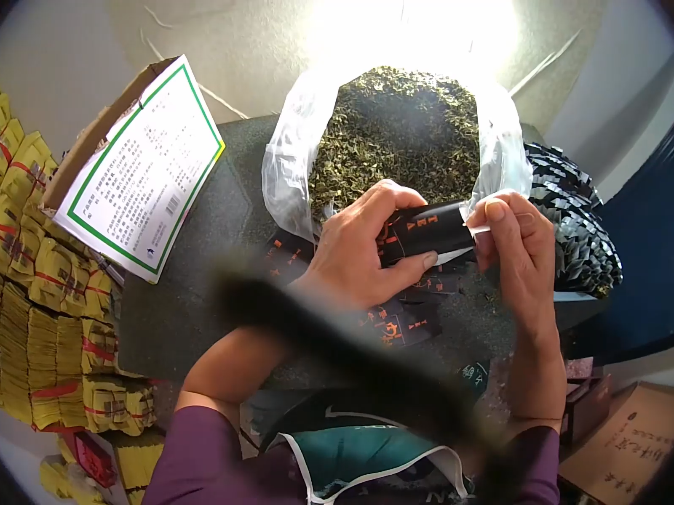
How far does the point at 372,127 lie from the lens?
37.9 centimetres

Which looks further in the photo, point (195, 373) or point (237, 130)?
point (237, 130)

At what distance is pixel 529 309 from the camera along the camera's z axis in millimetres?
162

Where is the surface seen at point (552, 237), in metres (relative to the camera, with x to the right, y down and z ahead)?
(0.168, -0.010, 0.149)

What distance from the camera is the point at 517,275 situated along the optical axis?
0.523ft

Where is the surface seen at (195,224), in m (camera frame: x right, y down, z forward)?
(-0.274, -0.053, 0.447)

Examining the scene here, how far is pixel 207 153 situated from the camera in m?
0.47

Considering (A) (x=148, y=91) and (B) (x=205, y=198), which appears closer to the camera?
(A) (x=148, y=91)

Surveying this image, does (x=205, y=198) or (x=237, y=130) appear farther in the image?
(x=237, y=130)

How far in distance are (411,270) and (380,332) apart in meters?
0.19

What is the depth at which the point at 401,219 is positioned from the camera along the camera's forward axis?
0.709 feet

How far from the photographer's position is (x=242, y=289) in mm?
389

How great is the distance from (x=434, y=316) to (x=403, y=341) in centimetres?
6.2

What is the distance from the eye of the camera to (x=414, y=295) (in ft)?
1.25

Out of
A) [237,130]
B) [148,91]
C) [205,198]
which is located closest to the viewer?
[148,91]

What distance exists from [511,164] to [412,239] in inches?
8.70

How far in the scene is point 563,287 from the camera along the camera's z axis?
0.873ft

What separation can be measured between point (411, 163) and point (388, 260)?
23.1cm

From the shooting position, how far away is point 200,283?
1.302 feet

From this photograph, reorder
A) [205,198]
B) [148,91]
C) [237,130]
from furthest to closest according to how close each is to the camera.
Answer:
[237,130] > [205,198] > [148,91]

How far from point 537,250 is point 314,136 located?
300 millimetres

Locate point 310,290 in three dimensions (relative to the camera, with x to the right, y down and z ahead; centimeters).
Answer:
(-2.3, 3.4, 22.7)

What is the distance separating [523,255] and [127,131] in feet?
1.58
